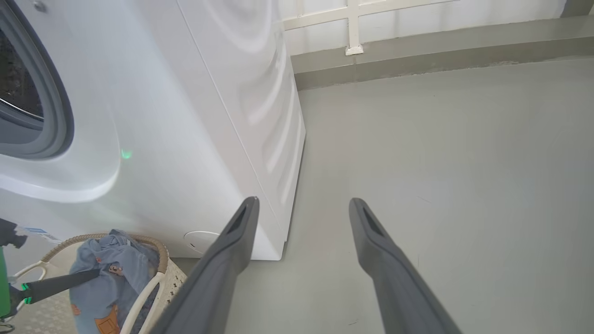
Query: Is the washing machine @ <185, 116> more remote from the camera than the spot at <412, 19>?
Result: No
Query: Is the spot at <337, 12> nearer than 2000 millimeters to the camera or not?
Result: Yes
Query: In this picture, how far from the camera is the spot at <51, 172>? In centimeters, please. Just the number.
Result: 33.0
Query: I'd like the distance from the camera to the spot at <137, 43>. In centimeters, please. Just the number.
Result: 16.4
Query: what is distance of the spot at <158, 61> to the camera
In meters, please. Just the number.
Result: 0.173
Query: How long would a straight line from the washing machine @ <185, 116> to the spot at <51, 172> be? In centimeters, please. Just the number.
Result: 30.4
